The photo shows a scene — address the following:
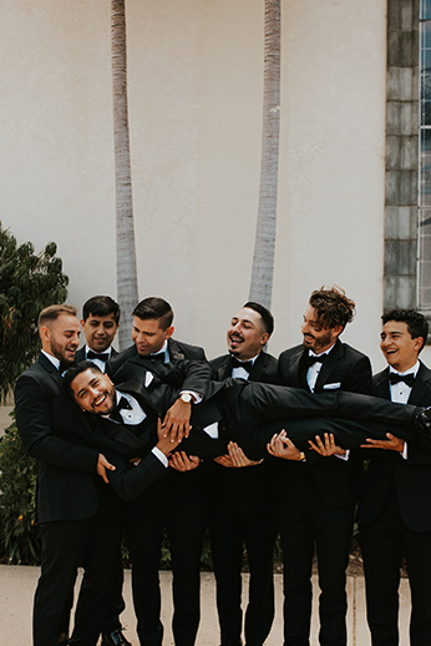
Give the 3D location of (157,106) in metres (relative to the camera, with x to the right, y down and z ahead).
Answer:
(-0.57, -2.15, 8.90)

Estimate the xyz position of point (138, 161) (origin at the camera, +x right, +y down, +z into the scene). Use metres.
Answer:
(-0.76, -1.61, 8.94)

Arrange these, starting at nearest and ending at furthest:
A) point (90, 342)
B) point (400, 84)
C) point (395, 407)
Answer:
1. point (395, 407)
2. point (90, 342)
3. point (400, 84)

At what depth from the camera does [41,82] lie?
360 inches

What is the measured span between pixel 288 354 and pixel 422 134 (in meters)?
4.70

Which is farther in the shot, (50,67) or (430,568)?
(50,67)

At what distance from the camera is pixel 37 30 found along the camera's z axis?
30.0ft

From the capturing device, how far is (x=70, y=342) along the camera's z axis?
15.3 ft

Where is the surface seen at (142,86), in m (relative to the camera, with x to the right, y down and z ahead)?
(-0.72, -2.35, 8.93)

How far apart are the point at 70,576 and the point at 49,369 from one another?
3.50ft

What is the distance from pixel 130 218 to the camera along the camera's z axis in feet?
27.0

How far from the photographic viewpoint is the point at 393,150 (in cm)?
858

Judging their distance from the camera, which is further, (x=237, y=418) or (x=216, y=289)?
(x=216, y=289)

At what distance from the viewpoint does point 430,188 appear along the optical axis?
344 inches

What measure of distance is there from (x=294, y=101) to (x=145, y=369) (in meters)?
4.78

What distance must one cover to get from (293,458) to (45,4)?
648 centimetres

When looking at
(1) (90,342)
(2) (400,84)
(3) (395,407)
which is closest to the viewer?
(3) (395,407)

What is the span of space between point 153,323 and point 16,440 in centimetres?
292

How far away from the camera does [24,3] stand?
30.1 feet

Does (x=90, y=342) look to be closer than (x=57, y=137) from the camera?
Yes

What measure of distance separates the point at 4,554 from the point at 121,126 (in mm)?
3926

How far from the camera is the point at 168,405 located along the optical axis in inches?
181

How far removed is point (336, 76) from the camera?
8.66 m
